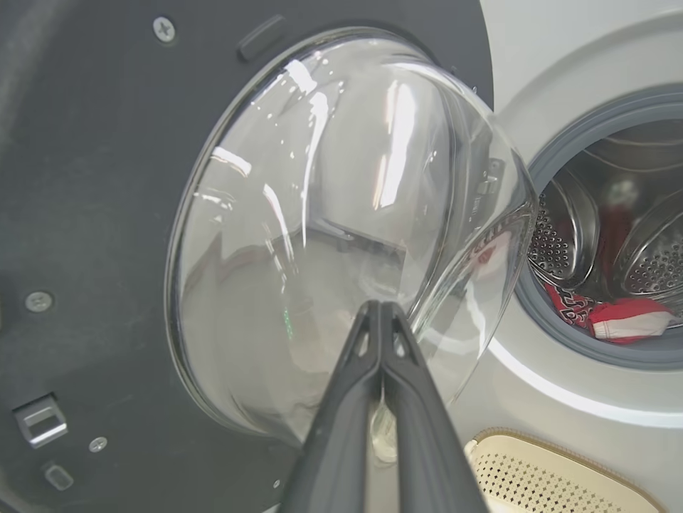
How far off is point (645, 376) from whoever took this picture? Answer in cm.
37.1 cm

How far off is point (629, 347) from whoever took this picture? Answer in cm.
37.7 cm

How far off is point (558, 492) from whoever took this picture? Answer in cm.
44.0 cm

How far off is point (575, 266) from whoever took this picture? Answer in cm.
59.2 cm

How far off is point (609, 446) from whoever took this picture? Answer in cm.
40.2 cm

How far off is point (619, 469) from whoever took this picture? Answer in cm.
40.5 cm

